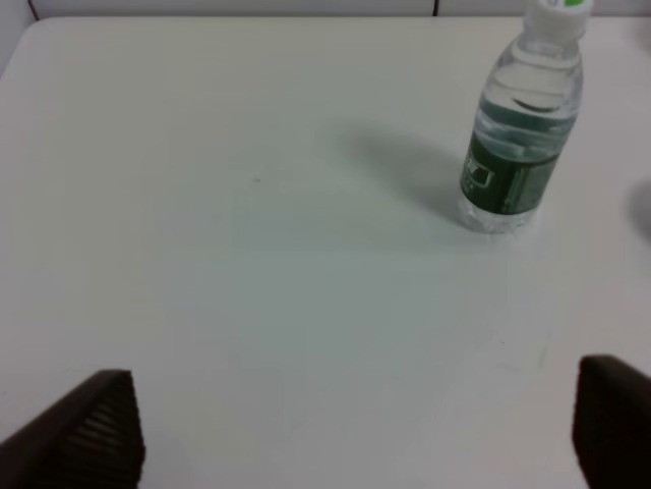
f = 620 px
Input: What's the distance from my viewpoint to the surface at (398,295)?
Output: 15.8 inches.
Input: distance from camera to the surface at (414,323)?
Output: 15.3 inches.
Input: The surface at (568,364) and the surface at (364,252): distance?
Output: 5.7 inches.
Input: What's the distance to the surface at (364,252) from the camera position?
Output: 16.8 inches.
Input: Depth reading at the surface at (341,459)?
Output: 13.1 inches.
